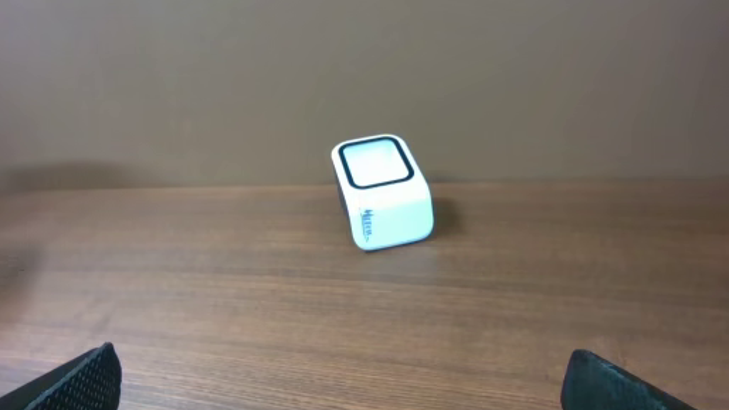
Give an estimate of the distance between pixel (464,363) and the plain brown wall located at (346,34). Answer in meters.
0.414

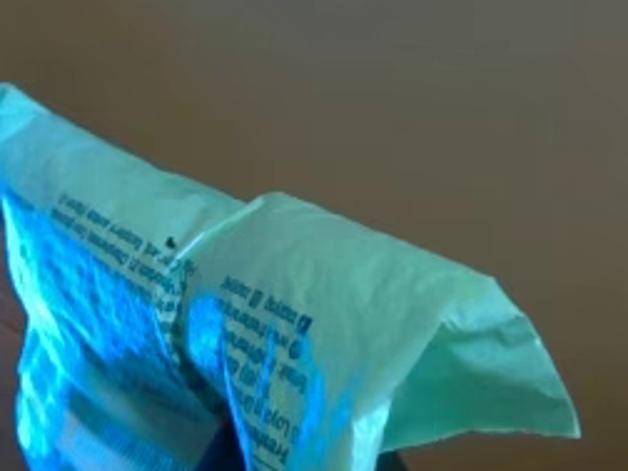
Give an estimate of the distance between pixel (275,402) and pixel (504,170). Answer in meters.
0.228

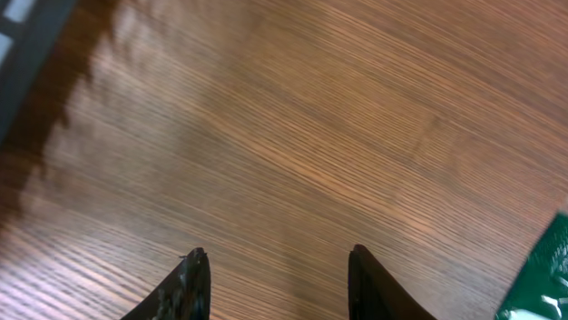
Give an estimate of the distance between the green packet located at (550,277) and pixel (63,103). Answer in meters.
0.430

